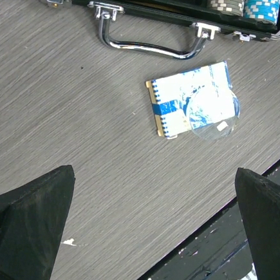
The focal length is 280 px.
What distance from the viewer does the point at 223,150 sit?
0.35 m

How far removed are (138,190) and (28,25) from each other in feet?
0.70

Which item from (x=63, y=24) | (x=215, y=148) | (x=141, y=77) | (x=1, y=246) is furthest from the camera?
(x=215, y=148)

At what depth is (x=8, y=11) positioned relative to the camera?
27.3cm

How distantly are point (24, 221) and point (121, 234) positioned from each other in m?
0.26

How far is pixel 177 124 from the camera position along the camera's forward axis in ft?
1.01

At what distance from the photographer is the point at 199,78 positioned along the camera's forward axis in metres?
0.30

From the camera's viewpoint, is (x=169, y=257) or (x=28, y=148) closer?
(x=28, y=148)

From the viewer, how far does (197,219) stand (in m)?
0.36

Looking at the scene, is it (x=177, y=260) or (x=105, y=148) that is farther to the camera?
(x=177, y=260)

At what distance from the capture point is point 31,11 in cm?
27.7

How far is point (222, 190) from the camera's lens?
1.192 feet

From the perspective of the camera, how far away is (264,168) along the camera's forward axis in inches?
14.64

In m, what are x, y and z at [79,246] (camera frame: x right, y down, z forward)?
(-0.071, 0.125, 0.333)

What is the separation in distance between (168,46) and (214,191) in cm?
19.1

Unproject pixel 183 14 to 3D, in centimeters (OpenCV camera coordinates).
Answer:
(4.4, -12.6, 27.6)

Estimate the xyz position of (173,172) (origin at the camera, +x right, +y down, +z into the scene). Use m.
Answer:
(0.042, 0.040, 0.343)

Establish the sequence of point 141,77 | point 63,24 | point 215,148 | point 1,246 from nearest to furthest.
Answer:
point 1,246
point 63,24
point 141,77
point 215,148

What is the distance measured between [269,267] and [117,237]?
10.32 inches

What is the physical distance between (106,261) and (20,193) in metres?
0.27

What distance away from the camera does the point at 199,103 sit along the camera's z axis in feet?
1.01

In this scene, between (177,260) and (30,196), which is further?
(177,260)

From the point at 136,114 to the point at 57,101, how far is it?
3.37 inches
